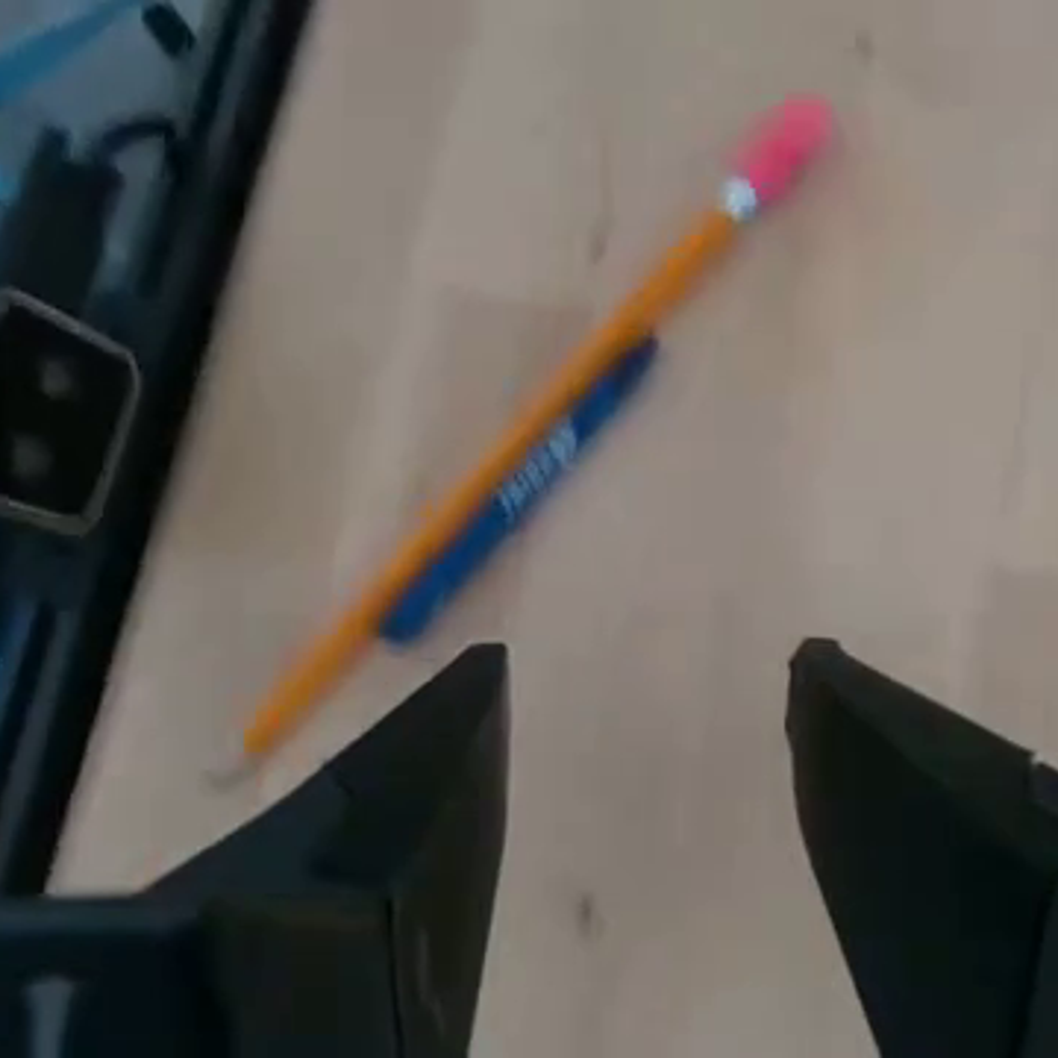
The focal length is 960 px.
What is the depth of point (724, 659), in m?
0.200
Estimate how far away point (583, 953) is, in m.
0.195
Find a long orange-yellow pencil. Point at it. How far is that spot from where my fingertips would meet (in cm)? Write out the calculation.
Where the fingertips would meet: at (666, 689), depth ≈ 10.9 cm
Long orange-yellow pencil: at (792, 133), depth ≈ 21.3 cm
Forward = object depth − fingertip depth = 21.3 − 10.9 = 10.4 cm
Right of the fingertips ≈ 3.8 cm
Down from the fingertips ≈ -10.6 cm
Distance = √(forward² + right² + down²) = √(10.4² + 3.8² + (-10.6)²) = 15.3 cm
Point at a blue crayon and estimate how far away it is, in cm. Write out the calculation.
Location: (492, 527)
Edges: (389, 640), (656, 343)
Size in the image = √((656 − 389)² + (640 − 343)²) = 399 px
True size ≈ 8.9 cm
Distance from the camera = focal length × true size / size in the image = 960 × 8.9 / 399 = 21.4 cm
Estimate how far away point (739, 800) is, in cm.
19.4
